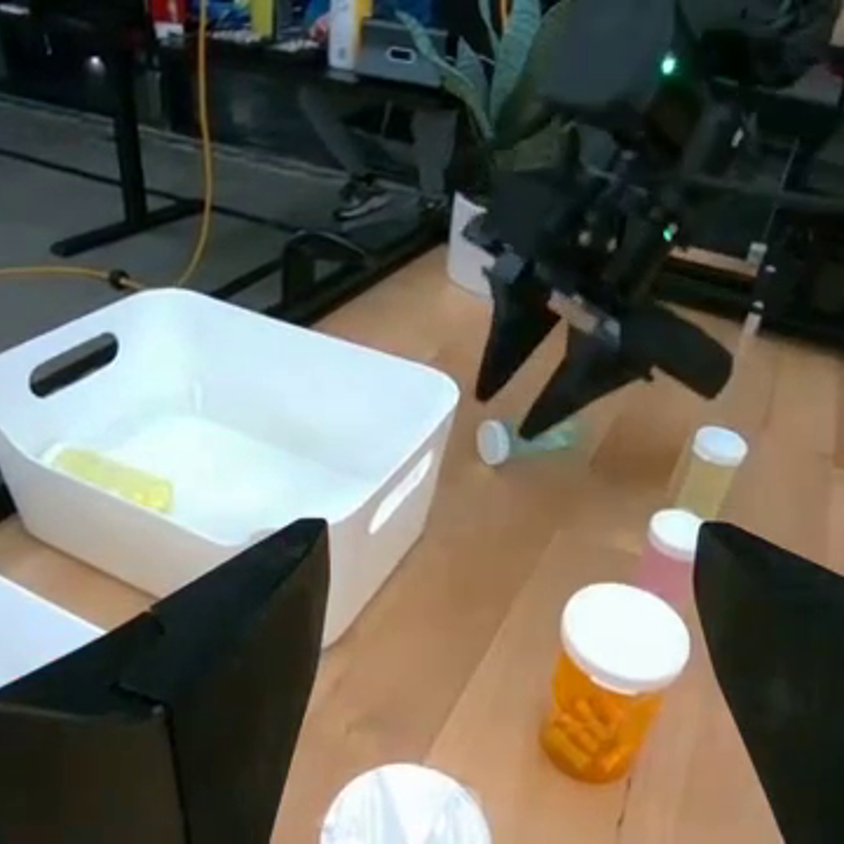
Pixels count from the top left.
Q: Suppose someone stood far beyond both objects, looking straight back toward the camera. Which would be farther from them, the orange bottle at 622,659 or the yellowish bottle at 716,458?
A: the orange bottle
Q: Which of right or left would make the claim 'the pinkish bottle at 664,570 isn't on the gripper's ___' a lie, judging by the camera view?
A: right
Q: For a time-of-flight sensor at the lens, would the yellowish bottle at 716,458 or the orange bottle at 622,659 return its echo later? Answer the orange bottle at 622,659 or the yellowish bottle at 716,458.
A: the yellowish bottle
Q: If the image gets a direction arrow showing which way the gripper must move to reach the yellowish bottle at 716,458, does it point right or left?
A: right
Q: If you cropped rows off the bottom of the photo one at a time, which of the orange bottle at 622,659 or the yellowish bottle at 716,458 would disappear first?
A: the orange bottle
Q: If the picture were mirrored top-to-bottom, would the yellowish bottle at 716,458 then sit nearer the bottom edge than the orange bottle at 622,659?
A: yes
